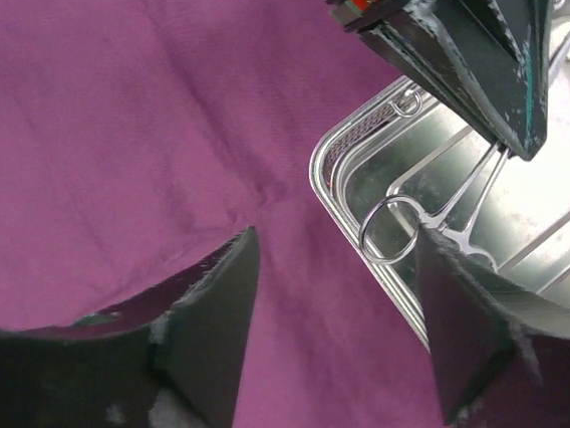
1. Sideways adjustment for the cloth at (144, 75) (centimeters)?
13.9 centimeters left
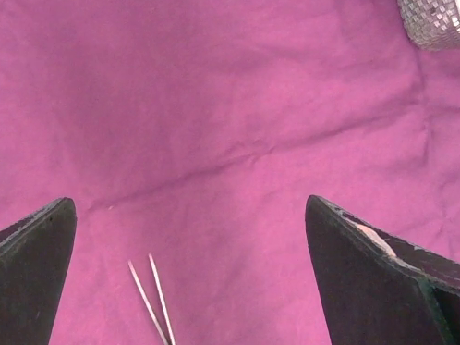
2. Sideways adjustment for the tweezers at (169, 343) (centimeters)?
1.9 centimeters left
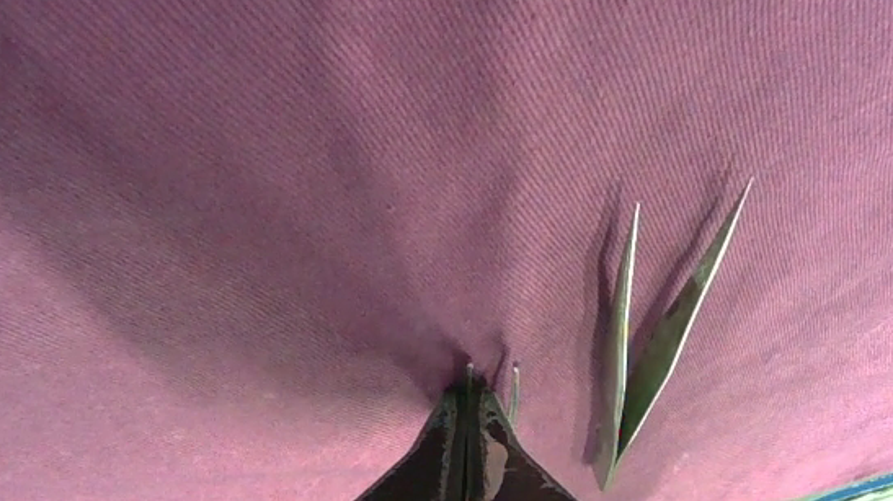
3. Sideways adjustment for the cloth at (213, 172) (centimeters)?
2.7 centimeters left
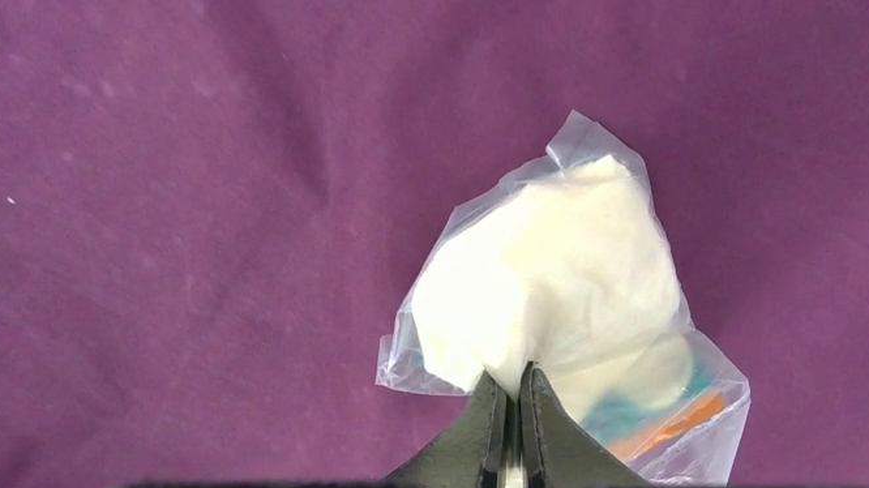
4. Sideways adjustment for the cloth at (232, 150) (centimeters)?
6.2 centimeters left
